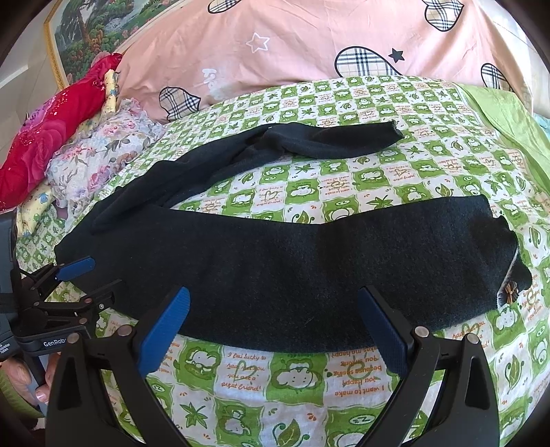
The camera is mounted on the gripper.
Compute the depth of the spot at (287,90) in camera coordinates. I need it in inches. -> Approx. 16.9 in.
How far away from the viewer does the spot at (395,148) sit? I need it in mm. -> Approx. 249 mm.
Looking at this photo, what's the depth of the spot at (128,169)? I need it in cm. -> Approx. 46.7 cm.
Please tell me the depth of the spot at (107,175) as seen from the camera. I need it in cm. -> Approx. 47.7 cm.
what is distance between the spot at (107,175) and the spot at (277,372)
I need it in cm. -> Approx. 66.5 cm.
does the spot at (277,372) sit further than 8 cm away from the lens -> Yes.
